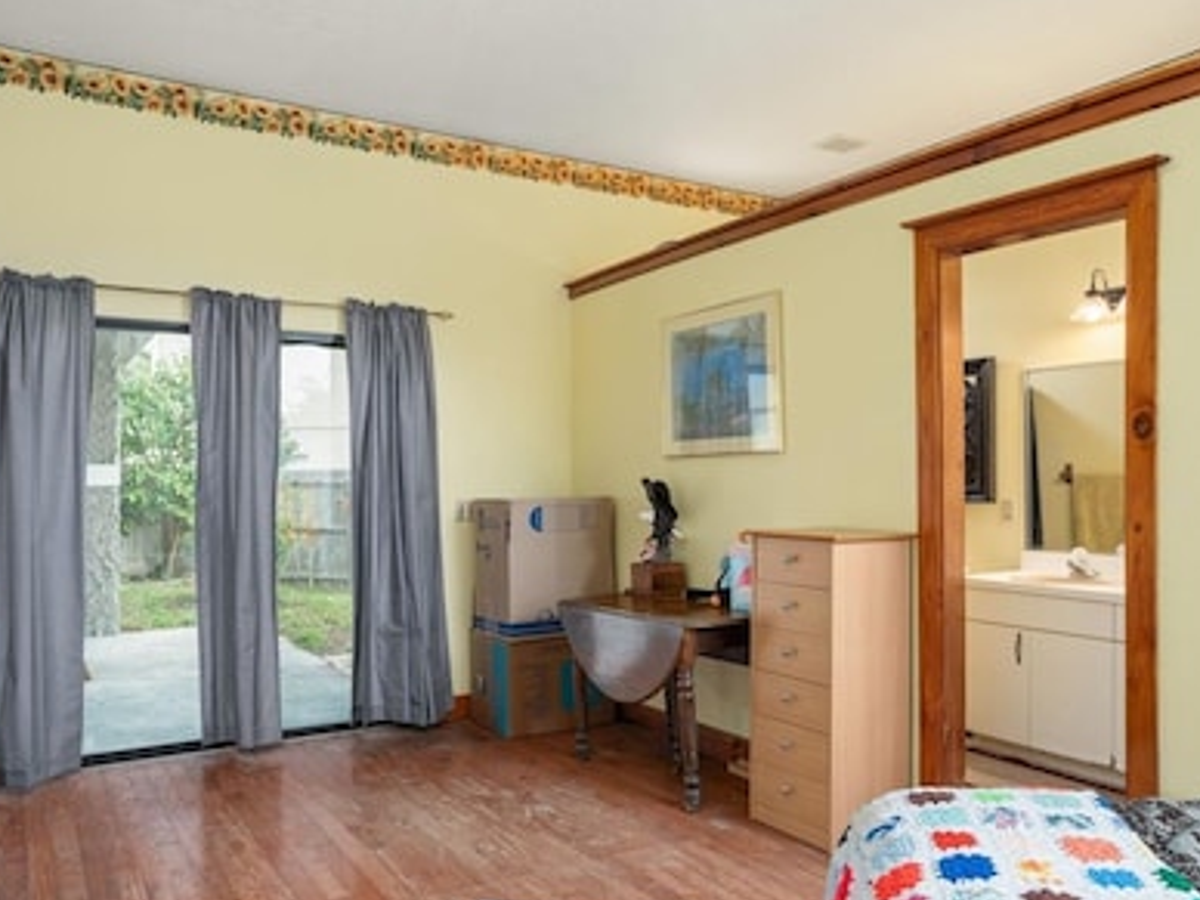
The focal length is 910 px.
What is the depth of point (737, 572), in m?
3.574
